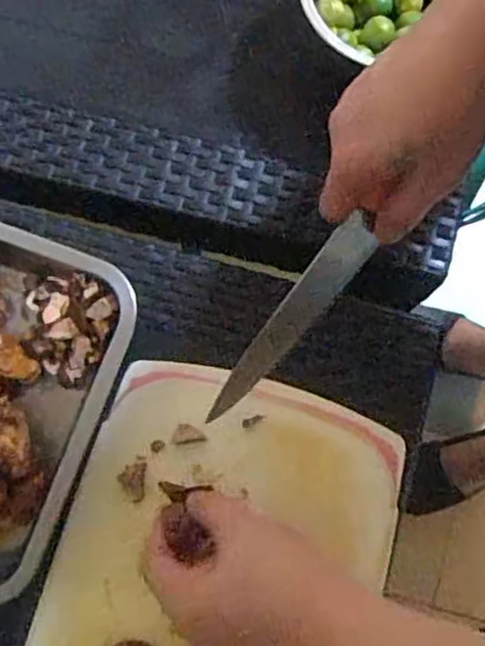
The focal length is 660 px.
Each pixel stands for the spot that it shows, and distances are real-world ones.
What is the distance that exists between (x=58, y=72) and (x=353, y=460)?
407 millimetres

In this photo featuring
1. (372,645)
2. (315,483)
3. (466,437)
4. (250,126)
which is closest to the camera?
(372,645)

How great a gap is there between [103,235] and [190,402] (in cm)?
15.8

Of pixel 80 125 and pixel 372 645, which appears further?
pixel 80 125

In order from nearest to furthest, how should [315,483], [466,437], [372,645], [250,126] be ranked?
[372,645] → [315,483] → [250,126] → [466,437]

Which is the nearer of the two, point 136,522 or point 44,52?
point 136,522

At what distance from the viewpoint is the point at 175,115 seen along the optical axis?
1.817 ft

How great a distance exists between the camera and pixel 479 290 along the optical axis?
1.316m

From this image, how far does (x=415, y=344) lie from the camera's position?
0.519m

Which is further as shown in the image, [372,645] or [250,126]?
[250,126]

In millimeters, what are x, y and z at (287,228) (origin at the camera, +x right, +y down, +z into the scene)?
(37, -77, 531)

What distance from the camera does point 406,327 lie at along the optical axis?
0.520 m

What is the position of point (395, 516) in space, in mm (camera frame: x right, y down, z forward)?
(112, 140, 479)

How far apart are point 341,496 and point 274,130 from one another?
0.300 meters

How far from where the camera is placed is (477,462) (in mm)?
1121

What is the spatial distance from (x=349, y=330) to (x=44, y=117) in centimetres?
31.3

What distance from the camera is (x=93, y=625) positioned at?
0.484m

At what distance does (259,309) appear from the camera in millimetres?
521

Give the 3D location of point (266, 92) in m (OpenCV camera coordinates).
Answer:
(0.021, -0.198, 0.557)

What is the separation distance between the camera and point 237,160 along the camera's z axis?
544 mm

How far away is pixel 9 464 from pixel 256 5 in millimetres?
434

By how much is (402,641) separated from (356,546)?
13.6cm

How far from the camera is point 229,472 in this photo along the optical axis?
494 millimetres
